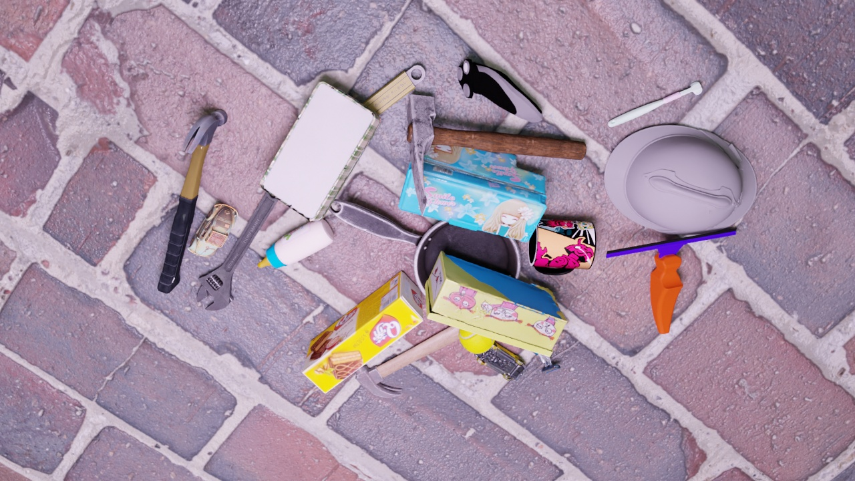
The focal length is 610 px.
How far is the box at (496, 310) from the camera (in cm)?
102.6
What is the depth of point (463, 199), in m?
0.972
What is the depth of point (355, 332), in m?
1.062
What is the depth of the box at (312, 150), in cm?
98.9
